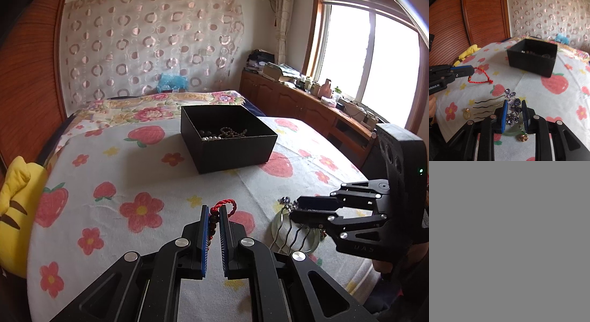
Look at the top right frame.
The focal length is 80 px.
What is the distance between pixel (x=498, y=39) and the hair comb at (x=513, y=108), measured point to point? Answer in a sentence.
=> In the real scene, pixel (x=498, y=39) and the hair comb at (x=513, y=108) are separated by 1258 mm, point to point.
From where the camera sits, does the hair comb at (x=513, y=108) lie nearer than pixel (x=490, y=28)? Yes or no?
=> yes
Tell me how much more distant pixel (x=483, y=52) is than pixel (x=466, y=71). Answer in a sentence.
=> From the camera, pixel (x=483, y=52) is more distant than pixel (x=466, y=71) by 218 mm.
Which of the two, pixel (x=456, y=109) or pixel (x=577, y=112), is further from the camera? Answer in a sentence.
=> Comparing pixel (x=456, y=109) with pixel (x=577, y=112), the object at greater depth is pixel (x=456, y=109).
